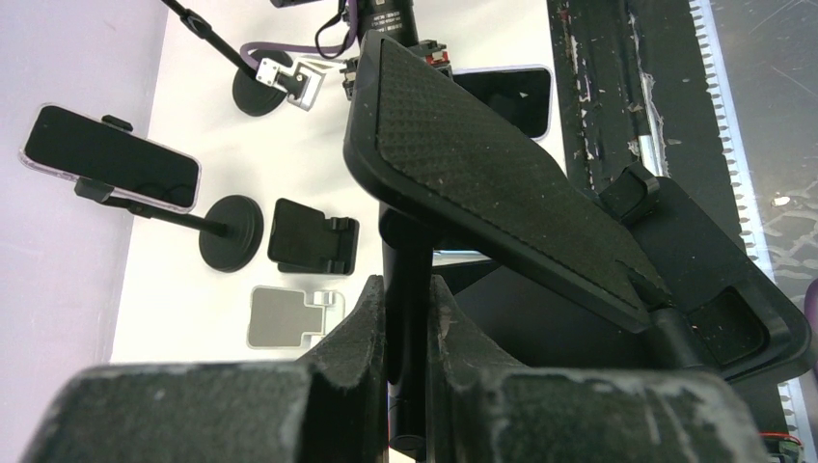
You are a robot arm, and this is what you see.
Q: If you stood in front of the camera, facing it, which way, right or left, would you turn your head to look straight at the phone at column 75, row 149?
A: Right.
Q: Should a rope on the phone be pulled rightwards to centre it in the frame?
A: Yes.
